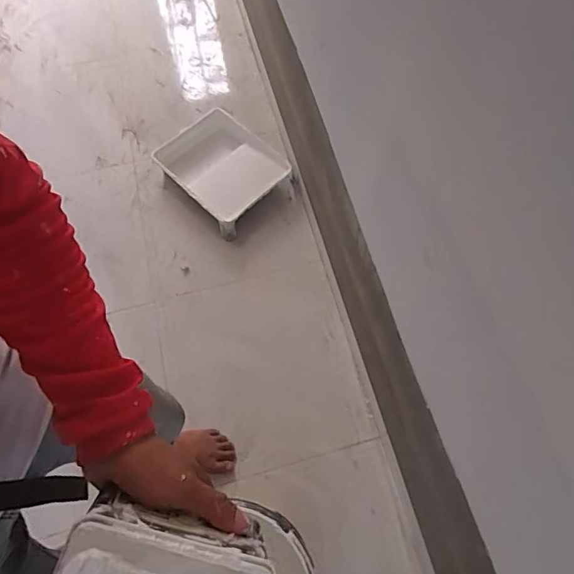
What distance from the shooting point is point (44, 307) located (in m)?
0.378

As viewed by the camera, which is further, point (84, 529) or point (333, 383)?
point (333, 383)

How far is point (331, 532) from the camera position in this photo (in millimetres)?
1131

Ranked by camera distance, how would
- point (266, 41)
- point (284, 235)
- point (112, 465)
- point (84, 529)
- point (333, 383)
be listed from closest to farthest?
point (84, 529) → point (112, 465) → point (333, 383) → point (284, 235) → point (266, 41)

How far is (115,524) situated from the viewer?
0.334 metres

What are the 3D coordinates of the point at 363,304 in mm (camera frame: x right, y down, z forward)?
(160, 35, 996)

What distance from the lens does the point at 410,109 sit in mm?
730

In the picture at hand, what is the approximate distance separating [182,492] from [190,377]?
91.9 centimetres

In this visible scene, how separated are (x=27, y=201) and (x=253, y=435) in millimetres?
931

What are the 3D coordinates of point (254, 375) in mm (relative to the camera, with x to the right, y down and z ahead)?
(-82, 223, 1234)

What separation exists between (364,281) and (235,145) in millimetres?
801

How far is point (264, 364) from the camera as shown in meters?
1.243

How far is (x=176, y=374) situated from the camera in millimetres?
1266

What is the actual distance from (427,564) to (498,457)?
2.115ft

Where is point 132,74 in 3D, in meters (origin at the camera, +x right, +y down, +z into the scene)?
(-0.563, -0.776, 1.724)

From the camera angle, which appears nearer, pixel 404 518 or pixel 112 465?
pixel 112 465

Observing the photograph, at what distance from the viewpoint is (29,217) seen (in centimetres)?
37.2

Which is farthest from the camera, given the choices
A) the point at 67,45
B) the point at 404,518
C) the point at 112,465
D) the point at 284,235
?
the point at 67,45

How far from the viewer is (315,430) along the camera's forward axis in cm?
119.3

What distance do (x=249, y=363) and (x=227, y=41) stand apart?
4.198 feet

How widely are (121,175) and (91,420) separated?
4.381ft

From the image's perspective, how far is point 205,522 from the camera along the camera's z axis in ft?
1.215

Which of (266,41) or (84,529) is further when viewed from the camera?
(266,41)
